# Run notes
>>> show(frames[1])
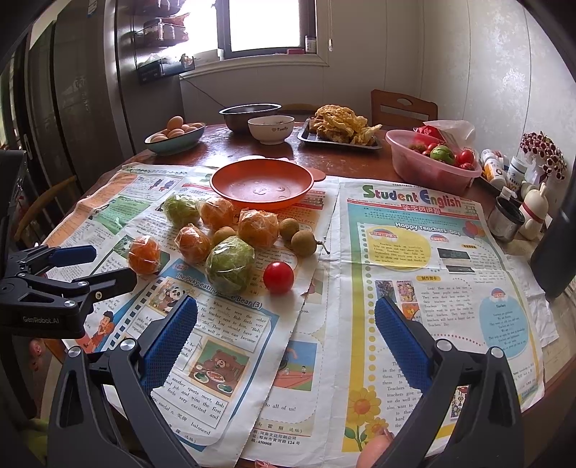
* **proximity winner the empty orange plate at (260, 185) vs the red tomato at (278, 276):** The red tomato
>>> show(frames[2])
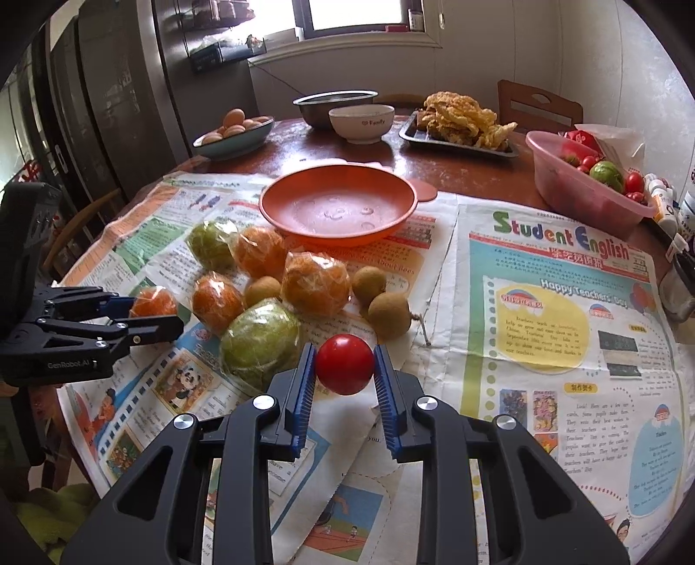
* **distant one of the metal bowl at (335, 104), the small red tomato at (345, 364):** The metal bowl
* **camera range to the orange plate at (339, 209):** 0.258 metres
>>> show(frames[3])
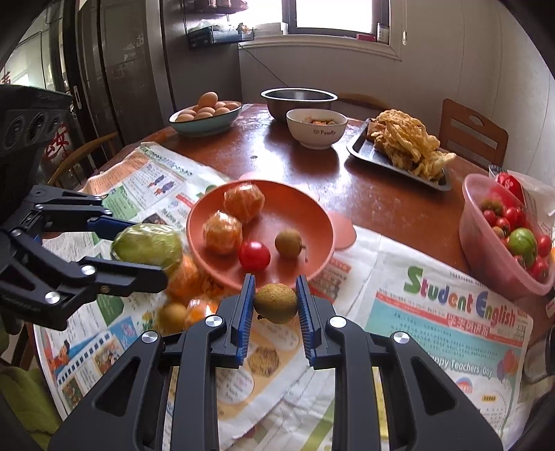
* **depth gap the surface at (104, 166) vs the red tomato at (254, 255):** 0.217 metres
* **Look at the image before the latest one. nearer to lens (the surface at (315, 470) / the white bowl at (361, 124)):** The surface at (315, 470)
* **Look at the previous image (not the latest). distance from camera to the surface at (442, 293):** 0.178 metres
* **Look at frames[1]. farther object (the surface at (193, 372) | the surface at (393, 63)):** The surface at (393, 63)
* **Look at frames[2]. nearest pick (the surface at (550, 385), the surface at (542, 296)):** The surface at (550, 385)
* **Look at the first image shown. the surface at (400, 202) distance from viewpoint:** 0.301 metres
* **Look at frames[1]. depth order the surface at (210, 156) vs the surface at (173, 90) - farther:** The surface at (173, 90)
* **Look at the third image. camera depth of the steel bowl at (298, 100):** 0.385 metres
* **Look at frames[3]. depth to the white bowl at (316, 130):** 0.319 metres
